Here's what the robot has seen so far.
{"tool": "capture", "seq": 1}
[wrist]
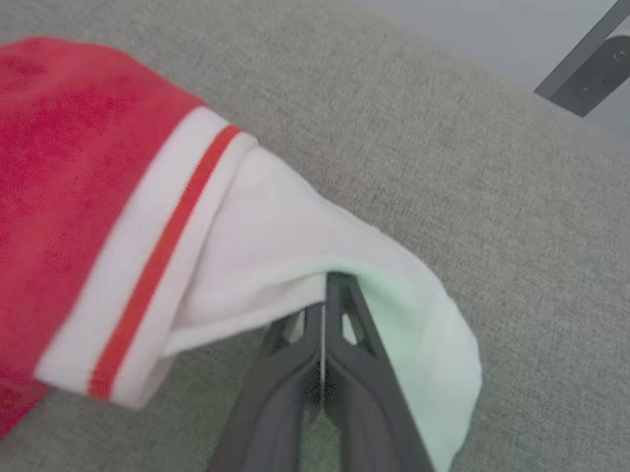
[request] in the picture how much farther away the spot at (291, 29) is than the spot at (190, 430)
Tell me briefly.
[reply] Close to 2.9 inches.
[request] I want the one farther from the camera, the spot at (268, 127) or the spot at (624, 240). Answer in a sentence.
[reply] The spot at (624, 240) is the farther one.
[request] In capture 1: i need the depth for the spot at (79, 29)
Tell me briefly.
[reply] About 7.5 inches.
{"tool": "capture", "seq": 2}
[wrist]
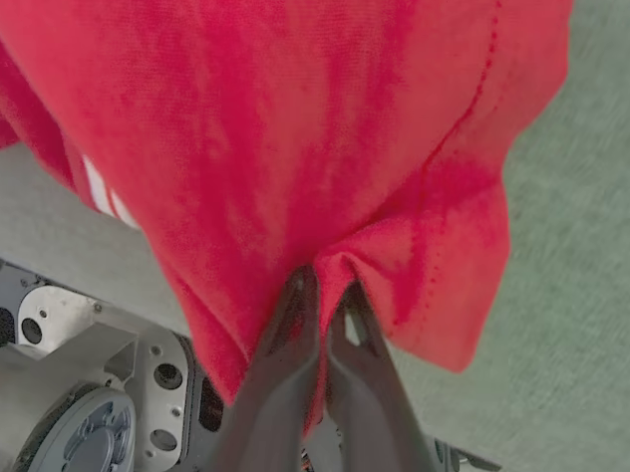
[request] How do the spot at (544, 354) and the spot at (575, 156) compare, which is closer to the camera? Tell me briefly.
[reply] The spot at (575, 156), by the look of it.
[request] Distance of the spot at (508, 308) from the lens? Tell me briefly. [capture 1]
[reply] About 7.6 inches from the camera.
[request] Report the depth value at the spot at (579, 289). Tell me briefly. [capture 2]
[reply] Close to 4.3 inches.
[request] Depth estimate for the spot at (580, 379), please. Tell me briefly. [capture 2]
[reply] 4.6 inches, roughly.
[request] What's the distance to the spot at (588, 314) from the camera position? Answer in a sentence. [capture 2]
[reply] The spot at (588, 314) sits about 4.4 inches away.
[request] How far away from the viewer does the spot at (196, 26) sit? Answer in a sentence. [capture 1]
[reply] It's about 8.2 inches away.
